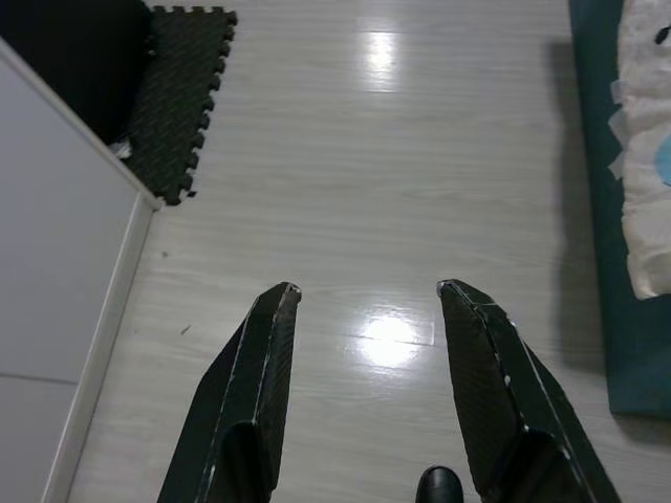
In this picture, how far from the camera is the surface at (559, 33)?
1001 mm
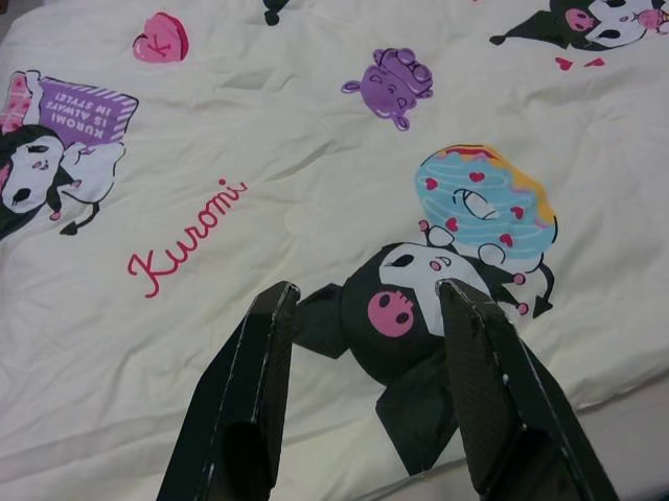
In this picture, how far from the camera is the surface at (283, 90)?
491 mm
